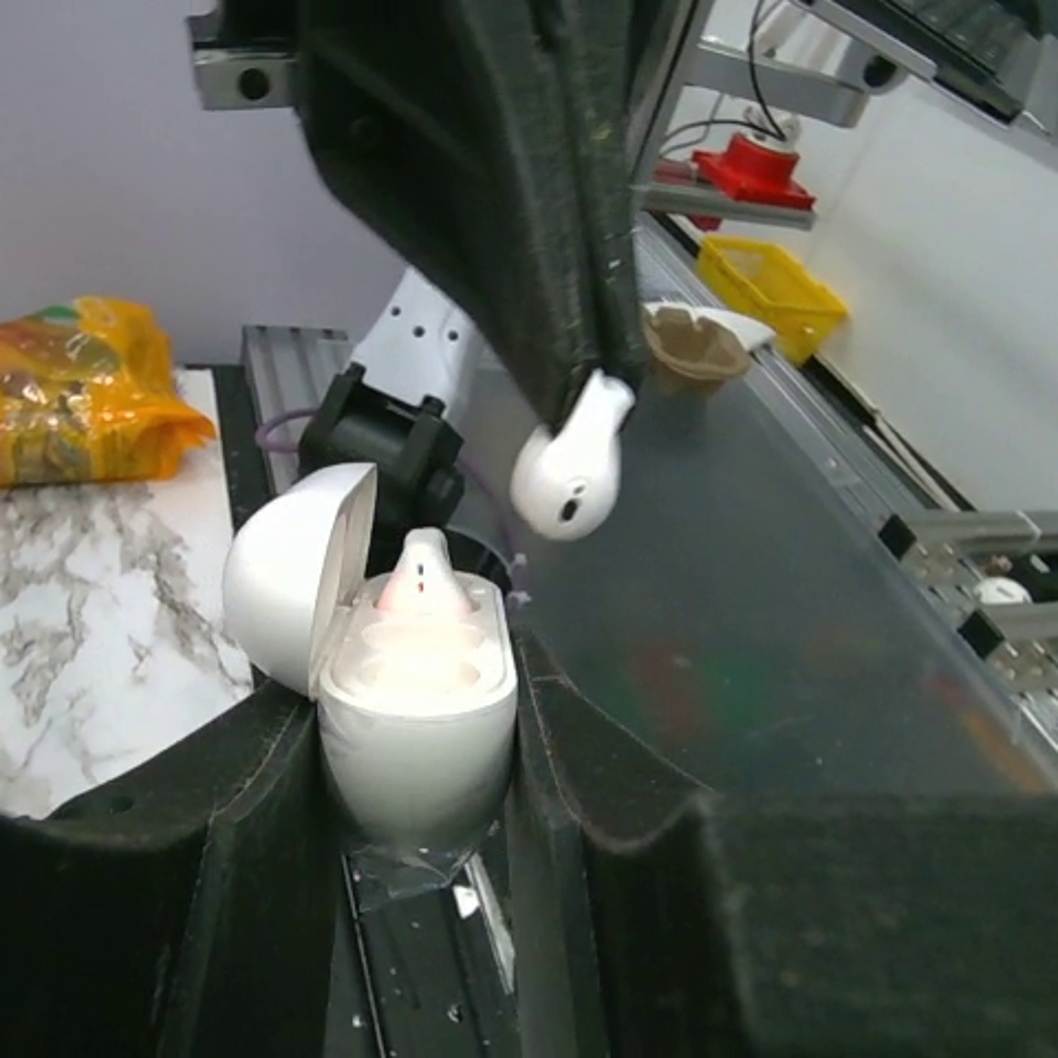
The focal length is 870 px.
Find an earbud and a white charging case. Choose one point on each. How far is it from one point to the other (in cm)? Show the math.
Earbud: at (569, 472), depth ≈ 11.2 cm
White charging case: at (417, 693), depth ≈ 9.8 cm
Gap in the image plane ≈ 3.2 cm
Depth gap = 11.2 − 9.8 = 1.4 cm
Straight-line distance = √(gap in the image plane² + depth gap²) = √(3.2² + 1.4²) = 3.5 cm
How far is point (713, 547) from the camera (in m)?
0.68
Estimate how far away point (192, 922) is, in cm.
5.8
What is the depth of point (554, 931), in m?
0.07
